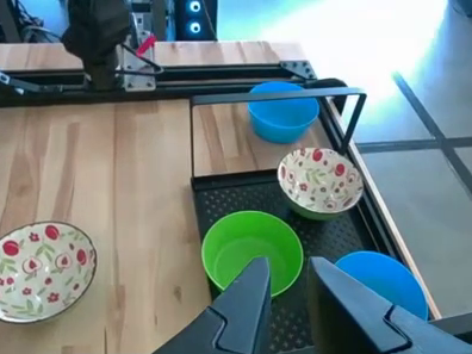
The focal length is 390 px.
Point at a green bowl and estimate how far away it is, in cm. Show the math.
Location: (250, 234)
Edges: (203, 246), (302, 258)
Apparent size = sqrt((302 - 203)^2 + (258 - 246)^2) = 100 px
Actual size: about 11.8 cm
Depth = focal length * actual size / apparent size = 390 * 11.8 / 100 = 46.0 cm
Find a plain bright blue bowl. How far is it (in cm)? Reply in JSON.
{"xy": [281, 130], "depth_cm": 61.1}
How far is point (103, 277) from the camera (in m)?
0.468
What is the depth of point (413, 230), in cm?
164.7
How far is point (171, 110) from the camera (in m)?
0.670
